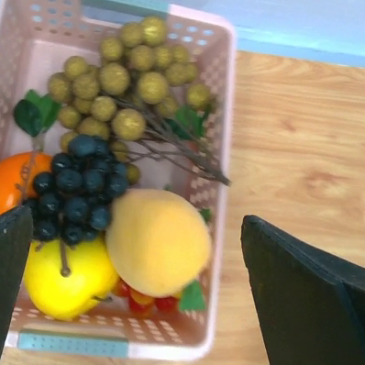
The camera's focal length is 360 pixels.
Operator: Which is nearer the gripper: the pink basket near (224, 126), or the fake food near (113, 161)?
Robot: fake food
